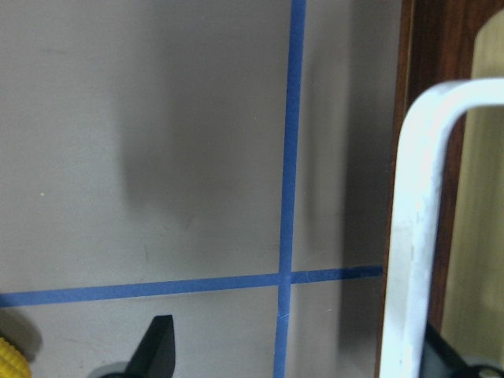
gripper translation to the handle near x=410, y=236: right: 4 cm, up: 5 cm and back: 3 cm
